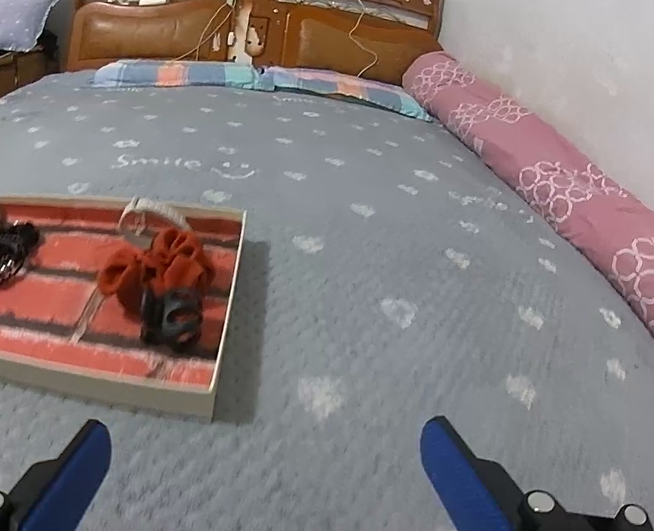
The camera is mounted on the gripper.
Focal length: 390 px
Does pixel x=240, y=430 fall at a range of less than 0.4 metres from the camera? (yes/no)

Yes.

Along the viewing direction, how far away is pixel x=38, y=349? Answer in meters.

0.236 metres.

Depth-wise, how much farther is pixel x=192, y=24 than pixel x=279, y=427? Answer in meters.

1.188 metres.

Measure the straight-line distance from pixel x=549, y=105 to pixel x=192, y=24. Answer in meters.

1.445 metres.

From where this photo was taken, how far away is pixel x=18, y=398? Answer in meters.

0.198 metres.

